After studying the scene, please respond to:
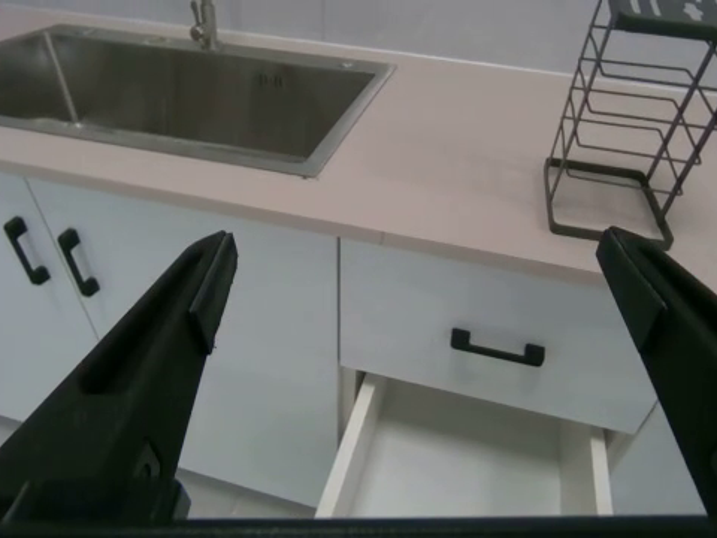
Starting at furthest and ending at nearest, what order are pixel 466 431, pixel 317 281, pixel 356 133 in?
pixel 466 431 > pixel 356 133 > pixel 317 281

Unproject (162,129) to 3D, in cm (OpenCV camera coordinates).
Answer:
(-38.9, -27.6, 100.0)

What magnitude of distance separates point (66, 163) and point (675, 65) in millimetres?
962

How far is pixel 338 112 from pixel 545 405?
0.593m

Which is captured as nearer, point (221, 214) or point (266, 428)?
point (221, 214)

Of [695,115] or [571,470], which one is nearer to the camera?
[571,470]

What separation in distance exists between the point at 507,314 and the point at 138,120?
84.2 centimetres

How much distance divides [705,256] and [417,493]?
0.477 metres

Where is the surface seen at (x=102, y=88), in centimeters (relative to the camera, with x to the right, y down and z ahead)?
(-49.7, -34.9, 98.6)

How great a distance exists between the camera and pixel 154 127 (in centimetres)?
100.2

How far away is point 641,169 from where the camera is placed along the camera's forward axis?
23.83 inches

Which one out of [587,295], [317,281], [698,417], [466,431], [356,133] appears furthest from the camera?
[466,431]

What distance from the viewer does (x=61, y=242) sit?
24.19 inches

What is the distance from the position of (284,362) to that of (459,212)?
1.033 ft

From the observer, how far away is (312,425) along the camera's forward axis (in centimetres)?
73.3

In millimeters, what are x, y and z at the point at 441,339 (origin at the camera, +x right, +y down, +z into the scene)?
(95, 82, 560)

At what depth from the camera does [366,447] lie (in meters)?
0.695

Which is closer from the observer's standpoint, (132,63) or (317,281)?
(317,281)

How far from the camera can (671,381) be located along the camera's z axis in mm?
98

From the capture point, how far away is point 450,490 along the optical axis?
69.1cm

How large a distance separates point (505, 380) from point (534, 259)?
0.622ft

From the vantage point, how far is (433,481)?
0.700m

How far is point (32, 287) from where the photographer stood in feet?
2.377
